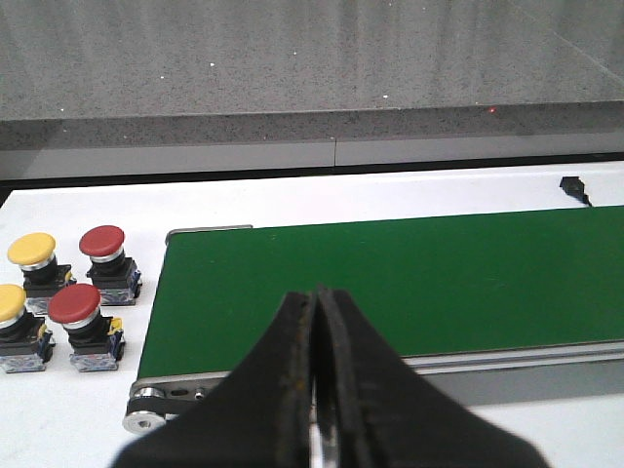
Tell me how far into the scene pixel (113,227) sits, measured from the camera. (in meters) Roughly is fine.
Depth: 0.44 m.
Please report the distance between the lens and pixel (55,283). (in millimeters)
Close to 433 mm.
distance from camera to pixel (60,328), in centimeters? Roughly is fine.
Somewhere near 44 cm.
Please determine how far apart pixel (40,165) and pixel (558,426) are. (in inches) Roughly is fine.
About 24 in, straight-line.
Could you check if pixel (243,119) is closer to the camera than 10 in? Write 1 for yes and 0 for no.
0
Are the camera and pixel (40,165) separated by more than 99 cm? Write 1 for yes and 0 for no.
0
